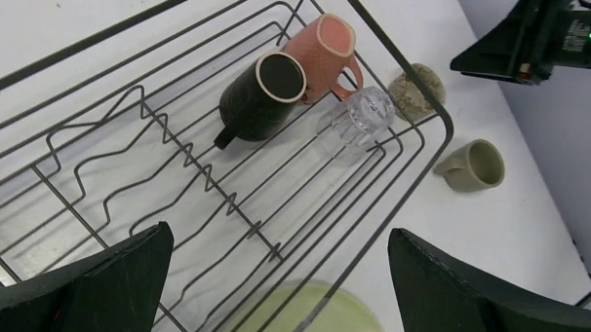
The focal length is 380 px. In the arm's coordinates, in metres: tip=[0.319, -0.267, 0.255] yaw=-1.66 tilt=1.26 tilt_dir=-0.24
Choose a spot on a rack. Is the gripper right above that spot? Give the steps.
Rack: at (112, 157)
Spot straight below the gripper: (180, 285)
Offset right in the picture: about -0.076 m
Offset up in the picture: about 0.114 m
Picture right, in the arm's axes = (cos(yaw), sin(yaw)) = (cos(-1.66), sin(-1.66)) = (-0.089, -0.996)
Picture up, in the arm's axes = (-sin(yaw), cos(yaw)) = (0.996, -0.089)
Move = offset right * picture right + offset up * picture up = -0.076 * (-0.089, -0.996) + 0.114 * (0.996, -0.089) = (0.120, 0.066) m
Goal = tip + move = (0.319, -0.267) + (0.120, 0.066) = (0.439, -0.201) m
Distance to move = sqrt(0.120^2 + 0.066^2) = 0.137 m
Lined up (within 0.02 m)? 0.137 >= 0.02, so no
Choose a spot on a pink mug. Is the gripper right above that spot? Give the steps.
Pink mug: at (322, 48)
Spot straight below the gripper: (180, 285)
Offset right in the picture: about 0.088 m
Offset up in the picture: about 0.214 m
Picture right, in the arm's axes = (cos(yaw), sin(yaw)) = (cos(-1.66), sin(-1.66)) = (-0.089, -0.996)
Picture up, in the arm's axes = (-sin(yaw), cos(yaw)) = (0.996, -0.089)
Move = offset right * picture right + offset up * picture up = 0.088 * (-0.089, -0.996) + 0.214 * (0.996, -0.089) = (0.205, -0.107) m
Goal = tip + move = (0.319, -0.267) + (0.205, -0.107) = (0.524, -0.374) m
Distance to move = sqrt(0.205^2 + (-0.107)^2) = 0.231 m
Lined up (within 0.02 m)? 0.231 >= 0.02, so no
